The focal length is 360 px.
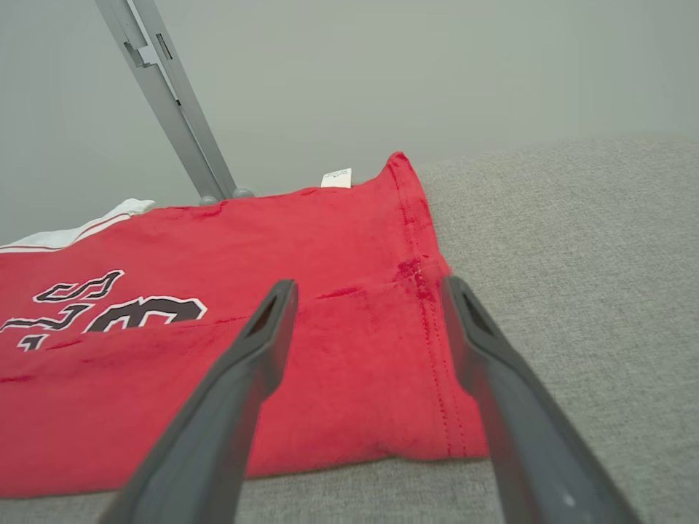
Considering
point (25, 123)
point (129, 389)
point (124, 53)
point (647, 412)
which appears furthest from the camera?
point (25, 123)

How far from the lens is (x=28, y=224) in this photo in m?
0.711

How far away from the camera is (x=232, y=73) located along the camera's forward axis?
21.96 inches

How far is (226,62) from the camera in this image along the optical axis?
548mm

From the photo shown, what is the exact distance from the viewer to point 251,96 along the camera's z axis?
0.579 metres

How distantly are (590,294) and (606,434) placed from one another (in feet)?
0.235

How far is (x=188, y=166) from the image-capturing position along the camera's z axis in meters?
0.651

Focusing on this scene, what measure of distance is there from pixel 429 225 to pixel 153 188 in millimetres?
626

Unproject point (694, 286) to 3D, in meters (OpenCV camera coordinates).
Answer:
(0.167, 0.012, 0.166)

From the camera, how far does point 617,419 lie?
129mm

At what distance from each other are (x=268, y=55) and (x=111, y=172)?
361 millimetres

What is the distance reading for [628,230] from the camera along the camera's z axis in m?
0.205

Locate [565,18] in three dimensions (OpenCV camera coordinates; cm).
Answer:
(32.5, -36.8, 52.2)

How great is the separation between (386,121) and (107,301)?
1.681ft

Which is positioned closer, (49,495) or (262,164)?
(49,495)

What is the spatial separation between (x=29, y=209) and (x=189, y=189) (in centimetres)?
32.6

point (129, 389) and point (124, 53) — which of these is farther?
point (124, 53)

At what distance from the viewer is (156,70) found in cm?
55.1

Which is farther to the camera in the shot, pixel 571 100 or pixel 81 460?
pixel 571 100

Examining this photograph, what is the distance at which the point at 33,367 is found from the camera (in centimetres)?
19.1

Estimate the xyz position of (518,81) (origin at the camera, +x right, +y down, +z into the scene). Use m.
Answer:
(0.276, -0.296, 0.577)

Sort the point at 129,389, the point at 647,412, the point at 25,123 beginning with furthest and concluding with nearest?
the point at 25,123 → the point at 129,389 → the point at 647,412

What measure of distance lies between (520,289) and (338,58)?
0.501 metres
